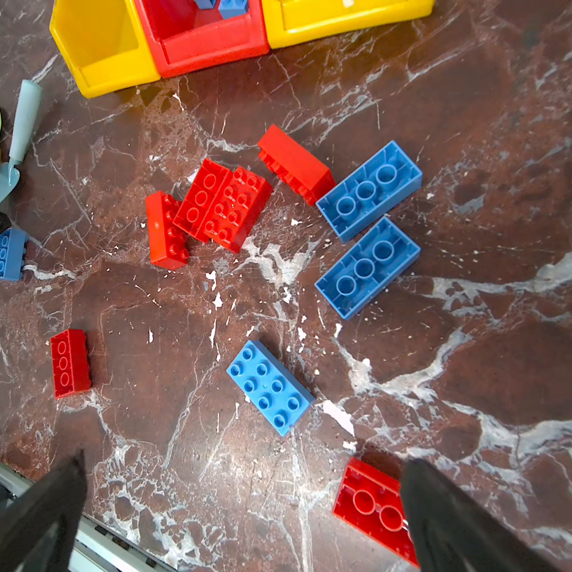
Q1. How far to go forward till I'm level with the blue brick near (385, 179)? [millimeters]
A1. 179 mm

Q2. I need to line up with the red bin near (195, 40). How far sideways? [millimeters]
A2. 43 mm left

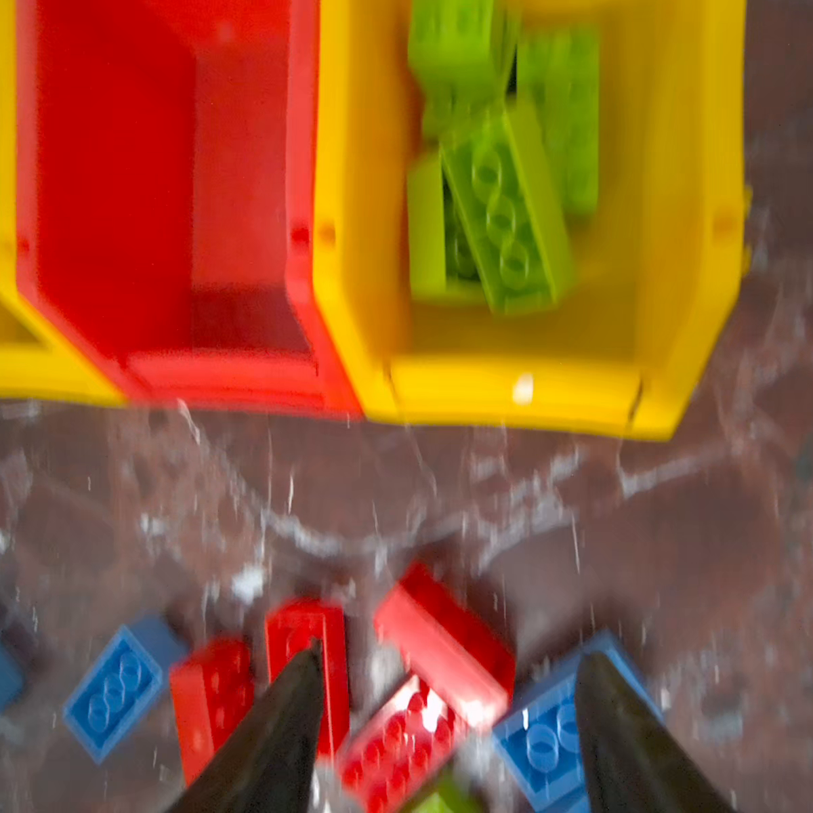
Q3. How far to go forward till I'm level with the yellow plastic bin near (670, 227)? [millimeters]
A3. 97 mm

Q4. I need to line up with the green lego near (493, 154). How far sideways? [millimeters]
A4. 16 mm right

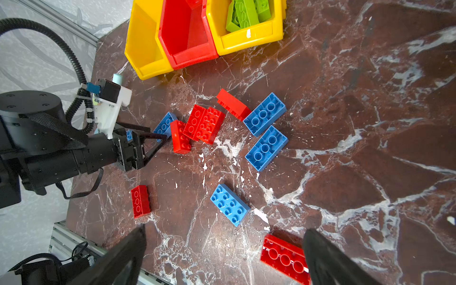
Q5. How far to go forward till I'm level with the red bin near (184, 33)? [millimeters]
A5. 396 mm

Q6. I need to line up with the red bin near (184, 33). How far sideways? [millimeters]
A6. 95 mm left

